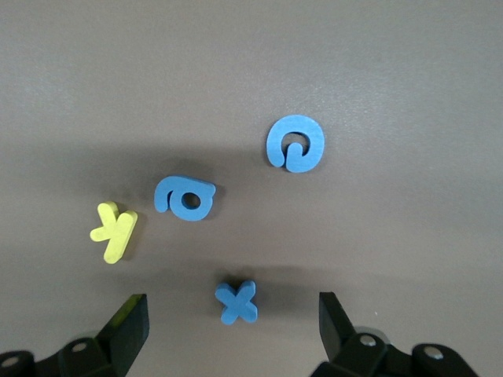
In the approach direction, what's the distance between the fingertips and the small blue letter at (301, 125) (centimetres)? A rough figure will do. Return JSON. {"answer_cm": 1}
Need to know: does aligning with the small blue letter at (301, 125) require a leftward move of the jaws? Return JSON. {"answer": false}
